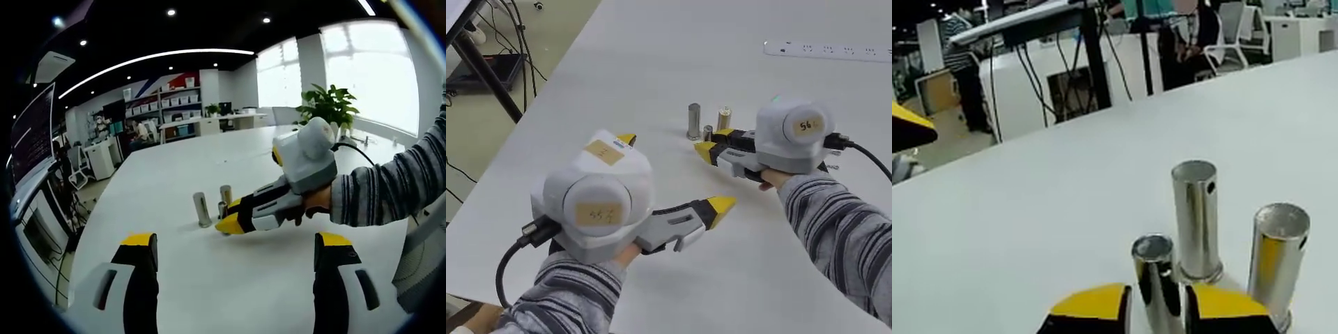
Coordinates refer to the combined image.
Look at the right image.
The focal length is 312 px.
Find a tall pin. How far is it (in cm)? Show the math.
Location: (1195, 218)
Opposite edges: (1178, 223), (1216, 220)
Size in pixels = √((1216 − 1178)² + (223 − 220)²) = 38 px
Physical size ≈ 1.7 cm
Depth = focal length × physical size ÷ size in pixels = 312 × 1.7 ÷ 38 = 14.0 cm
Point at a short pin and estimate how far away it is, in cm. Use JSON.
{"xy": [1159, 296], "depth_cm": 9.8}
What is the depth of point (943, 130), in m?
3.443
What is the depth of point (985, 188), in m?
0.279
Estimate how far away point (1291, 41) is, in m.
2.820
